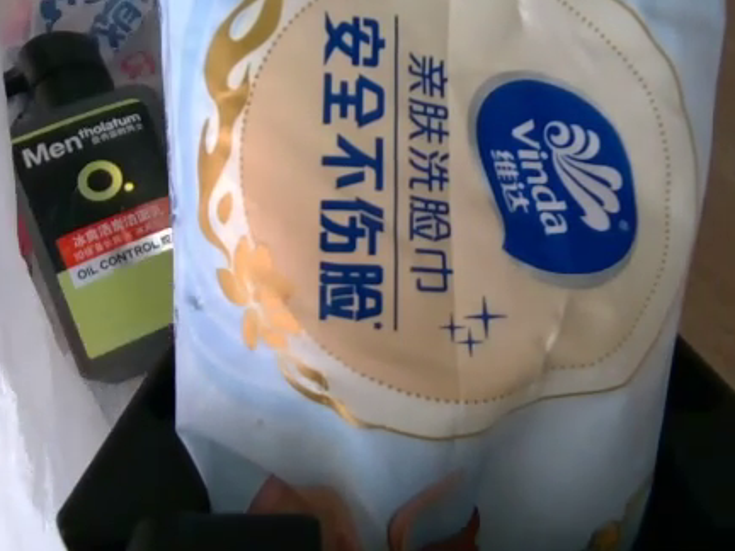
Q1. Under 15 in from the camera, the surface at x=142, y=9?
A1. Yep.

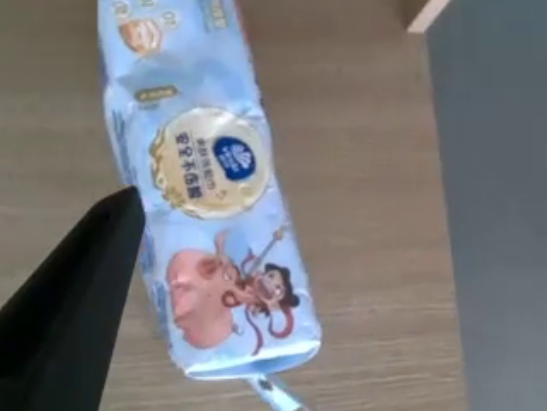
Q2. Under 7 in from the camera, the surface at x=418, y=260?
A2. Nope.

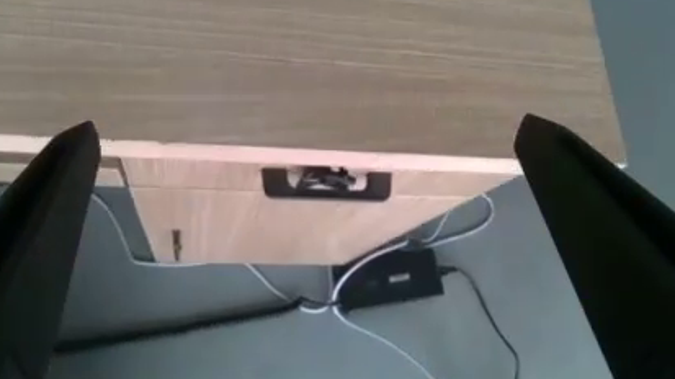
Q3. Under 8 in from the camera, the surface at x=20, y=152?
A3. Nope.

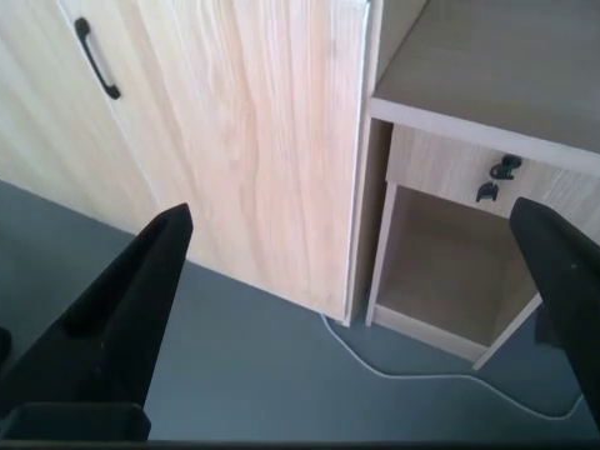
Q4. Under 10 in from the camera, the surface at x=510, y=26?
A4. Nope.

